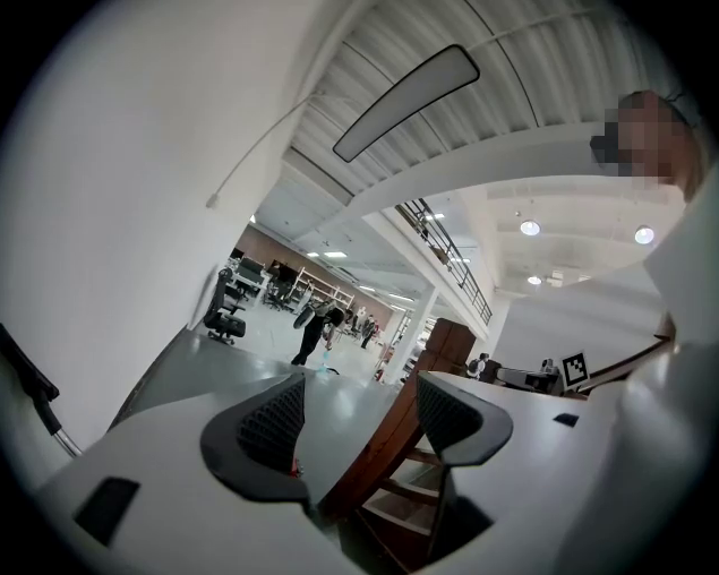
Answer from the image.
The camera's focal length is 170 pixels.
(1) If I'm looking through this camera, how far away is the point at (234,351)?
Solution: Roughly 174 centimeters from the viewpoint.
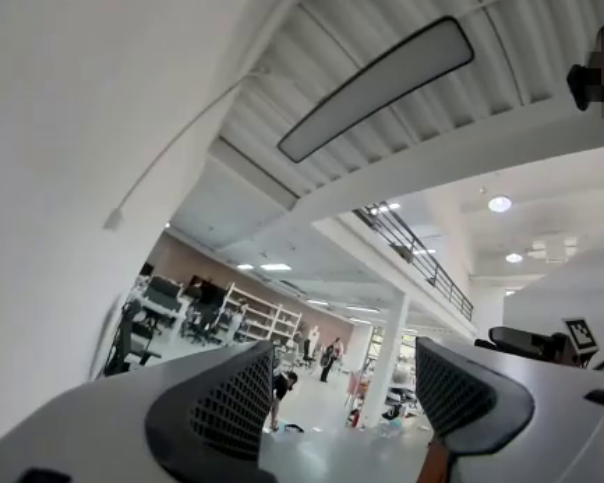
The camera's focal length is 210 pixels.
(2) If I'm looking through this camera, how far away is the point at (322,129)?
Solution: Roughly 107 centimeters from the viewpoint.
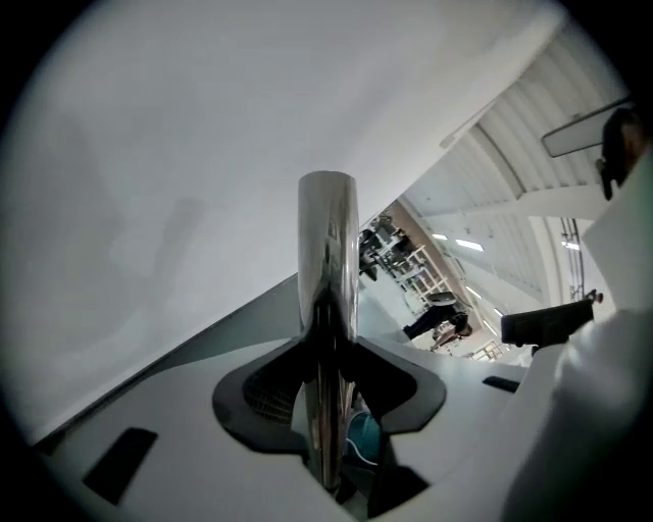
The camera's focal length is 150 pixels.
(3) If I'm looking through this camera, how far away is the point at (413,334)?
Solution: Roughly 208 centimeters from the viewpoint.
